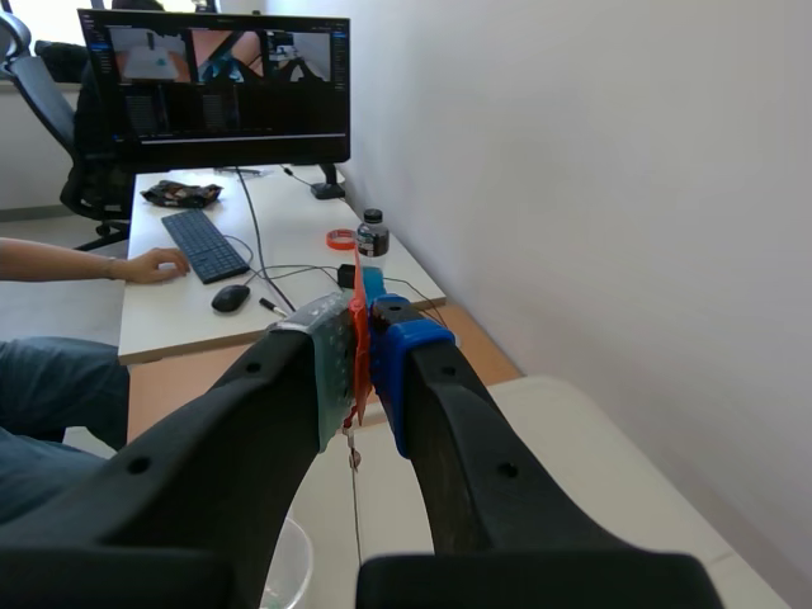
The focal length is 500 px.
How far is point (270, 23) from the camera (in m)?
1.192
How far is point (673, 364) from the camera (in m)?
0.651
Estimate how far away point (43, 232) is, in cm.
280.7
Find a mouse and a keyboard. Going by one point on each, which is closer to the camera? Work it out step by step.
Mouse: at (230, 298), depth ≈ 108.5 cm
Keyboard: at (216, 260), depth ≈ 123.2 cm
Comparison: 108.5 < 123.2
Closer: mouse
